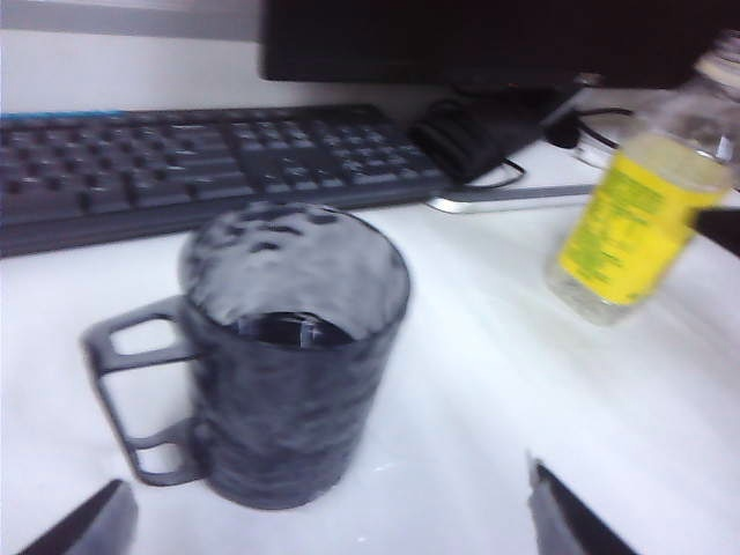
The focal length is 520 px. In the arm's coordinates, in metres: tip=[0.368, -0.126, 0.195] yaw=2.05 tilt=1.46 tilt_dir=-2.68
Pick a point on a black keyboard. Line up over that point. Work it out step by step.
Black keyboard: at (88, 178)
Where the gripper would land: below the picture
Gap right in the picture ≈ -0.156 m
Gap up in the picture ≈ 0.231 m
Picture right, in the arm's axes = (cos(yaw), sin(yaw)) = (cos(2.05), sin(2.05)) = (-0.461, 0.887)
Picture up, in the arm's axes = (-sin(yaw), cos(yaw)) = (-0.887, -0.461)
Move = gap right * picture right + gap up * picture up = -0.156 * (-0.461, 0.887) + 0.231 * (-0.887, -0.461) = (-0.133, -0.245) m
Goal = tip + move = (0.368, -0.126) + (-0.133, -0.245) = (0.235, -0.371) m
Distance to move = sqrt((-0.133)^2 + (-0.245)^2) = 0.279 m
Lined up before moving (within 0.02 m)? 0.279 >= 0.02, so no
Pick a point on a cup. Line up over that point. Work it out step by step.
Cup: at (286, 317)
Where the gripper would land: below the picture
Gap right in the picture ≈ -0.022 m
Gap up in the picture ≈ 0.120 m
Picture right, in the arm's axes = (cos(yaw), sin(yaw)) = (cos(2.05), sin(2.05)) = (-0.461, 0.887)
Picture up, in the arm's axes = (-sin(yaw), cos(yaw)) = (-0.887, -0.461)
Move = gap right * picture right + gap up * picture up = -0.022 * (-0.461, 0.887) + 0.120 * (-0.887, -0.461) = (-0.096, -0.075) m
Goal = tip + move = (0.368, -0.126) + (-0.096, -0.075) = (0.272, -0.201) m
Distance to move = sqrt((-0.096)^2 + (-0.075)^2) = 0.122 m
Lined up before moving (within 0.02 m)? 0.122 >= 0.02, so no
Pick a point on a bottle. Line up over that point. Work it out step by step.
Bottle: at (674, 168)
Where the gripper would land: below the picture
Gap right in the picture ≈ 0.160 m
Gap up in the picture ≈ 0.202 m
Picture right, in the arm's axes = (cos(yaw), sin(yaw)) = (cos(2.05), sin(2.05)) = (-0.461, 0.887)
Picture up, in the arm's axes = (-sin(yaw), cos(yaw)) = (-0.887, -0.461)
Move = gap right * picture right + gap up * picture up = 0.160 * (-0.461, 0.887) + 0.202 * (-0.887, -0.461) = (-0.253, 0.049) m
Goal = tip + move = (0.368, -0.126) + (-0.253, 0.049) = (0.115, -0.077) m
Distance to move = sqrt((-0.253)^2 + 0.049^2) = 0.258 m
Lined up before moving (within 0.02 m)? 0.258 >= 0.02, so no
